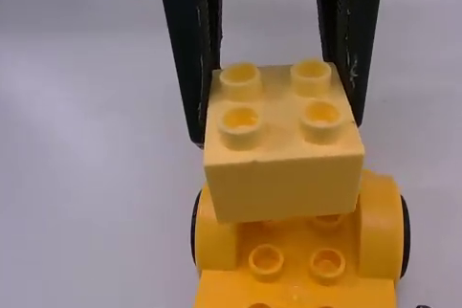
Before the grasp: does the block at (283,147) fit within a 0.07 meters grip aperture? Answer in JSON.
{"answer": true}
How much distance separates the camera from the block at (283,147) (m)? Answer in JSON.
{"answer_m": 0.079}
